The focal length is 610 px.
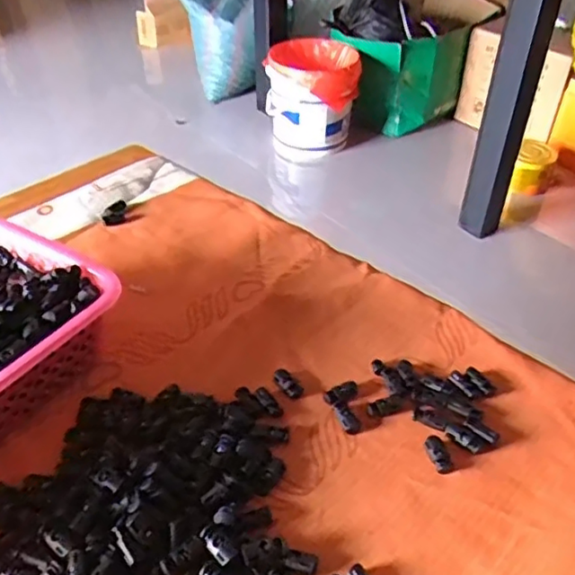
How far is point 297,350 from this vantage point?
0.52m

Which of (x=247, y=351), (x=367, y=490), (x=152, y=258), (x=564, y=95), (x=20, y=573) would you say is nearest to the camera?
(x=20, y=573)

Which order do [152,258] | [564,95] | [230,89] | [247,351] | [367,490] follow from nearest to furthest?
[367,490] → [247,351] → [152,258] → [564,95] → [230,89]

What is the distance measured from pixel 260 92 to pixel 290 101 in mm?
299

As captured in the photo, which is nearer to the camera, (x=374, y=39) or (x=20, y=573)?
(x=20, y=573)

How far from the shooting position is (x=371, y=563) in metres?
0.38

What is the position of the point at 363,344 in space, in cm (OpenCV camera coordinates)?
(6.7, 5.0, 53.3)

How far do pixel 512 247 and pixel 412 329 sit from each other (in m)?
1.12

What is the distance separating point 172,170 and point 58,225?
15.5 cm

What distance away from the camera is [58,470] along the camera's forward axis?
1.384ft

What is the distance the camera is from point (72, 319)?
44.6 centimetres

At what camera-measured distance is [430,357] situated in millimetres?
522

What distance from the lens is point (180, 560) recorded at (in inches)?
14.44

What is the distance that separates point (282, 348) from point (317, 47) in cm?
142.9

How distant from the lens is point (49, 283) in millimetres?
476

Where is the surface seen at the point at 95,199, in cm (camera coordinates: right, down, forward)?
(-21.9, -10.0, 69.2)

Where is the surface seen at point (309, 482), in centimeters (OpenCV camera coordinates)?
(1.6, 13.8, 42.7)

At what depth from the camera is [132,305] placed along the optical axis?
0.57 meters

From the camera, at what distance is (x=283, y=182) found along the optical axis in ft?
6.03

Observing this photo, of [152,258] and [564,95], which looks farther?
[564,95]

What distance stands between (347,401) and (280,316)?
0.10 meters

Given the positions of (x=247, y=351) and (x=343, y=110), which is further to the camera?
(x=343, y=110)

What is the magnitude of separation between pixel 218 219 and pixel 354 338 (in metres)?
0.23
